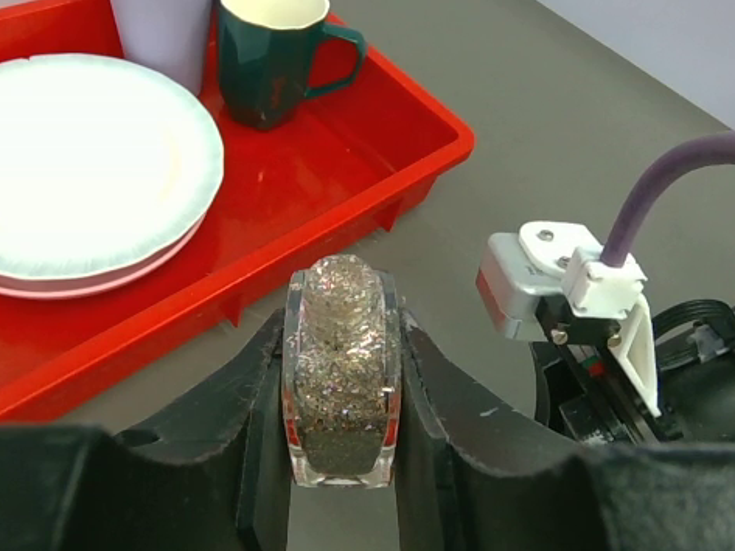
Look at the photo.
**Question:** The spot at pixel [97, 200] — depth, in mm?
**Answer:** 402mm

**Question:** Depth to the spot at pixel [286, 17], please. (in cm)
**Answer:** 45.7cm

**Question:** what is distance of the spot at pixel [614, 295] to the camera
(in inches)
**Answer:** 7.7in

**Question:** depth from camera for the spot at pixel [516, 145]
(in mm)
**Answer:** 586mm

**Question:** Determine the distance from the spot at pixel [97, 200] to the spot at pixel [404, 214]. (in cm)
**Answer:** 23.7cm

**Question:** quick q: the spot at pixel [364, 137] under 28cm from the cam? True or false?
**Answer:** false

